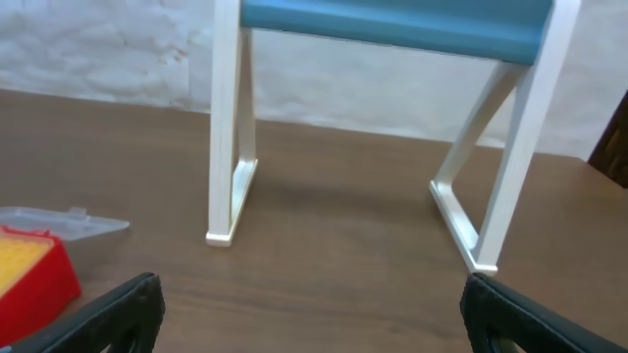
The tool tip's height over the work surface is 17.3 cm.
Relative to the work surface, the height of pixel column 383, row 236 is 0.0 cm.
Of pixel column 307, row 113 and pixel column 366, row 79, pixel column 307, row 113 is lower.
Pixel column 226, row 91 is 15.3 cm above the work surface.
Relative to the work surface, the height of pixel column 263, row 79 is 7.5 cm.
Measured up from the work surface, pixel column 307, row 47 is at 14.0 cm.
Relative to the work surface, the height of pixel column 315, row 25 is 21.4 cm.
